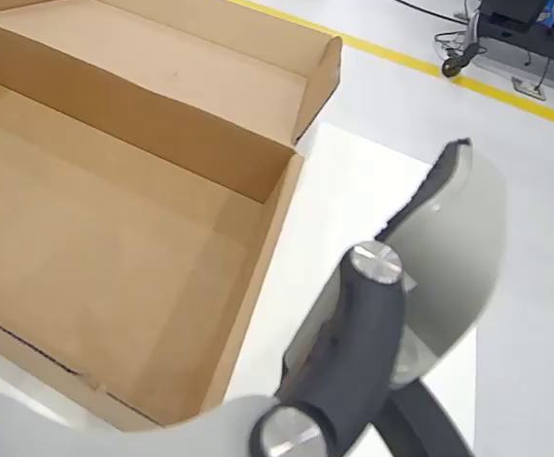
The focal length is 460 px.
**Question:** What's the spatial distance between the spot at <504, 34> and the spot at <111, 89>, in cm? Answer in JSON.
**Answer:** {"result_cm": 198.9}

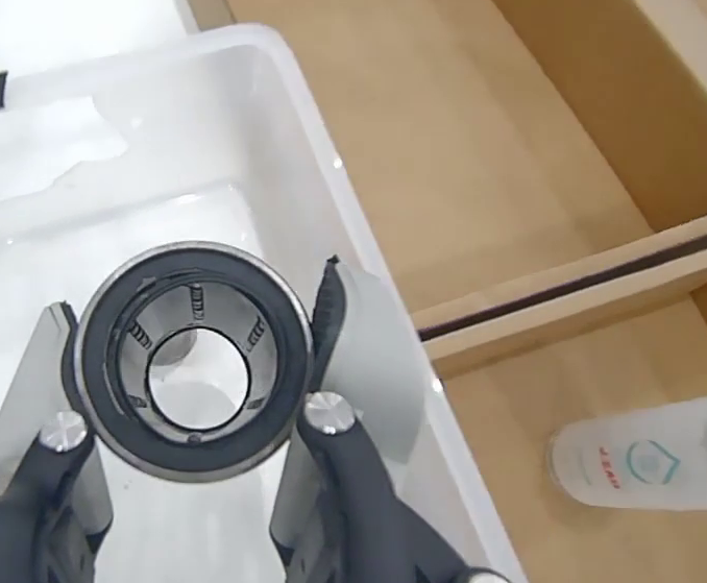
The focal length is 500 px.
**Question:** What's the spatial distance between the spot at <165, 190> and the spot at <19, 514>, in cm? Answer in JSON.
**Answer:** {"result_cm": 22.7}

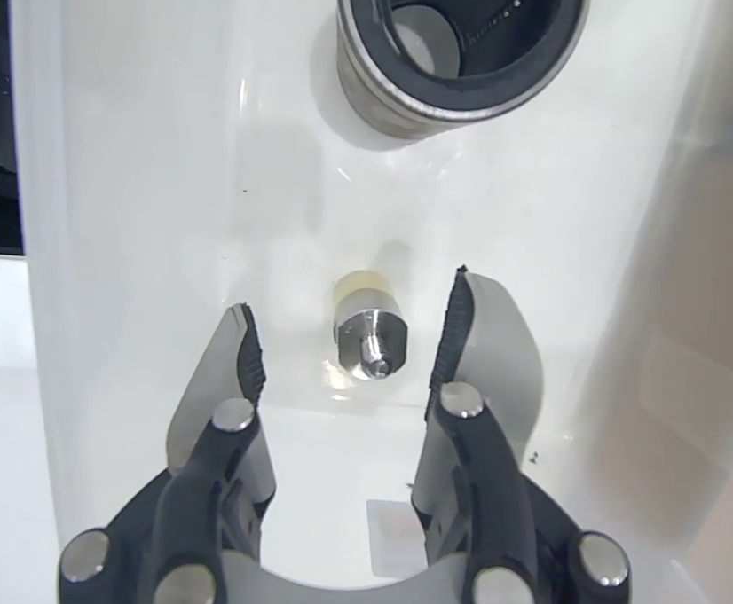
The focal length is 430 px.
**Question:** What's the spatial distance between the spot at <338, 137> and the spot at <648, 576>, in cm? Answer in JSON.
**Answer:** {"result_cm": 19.0}

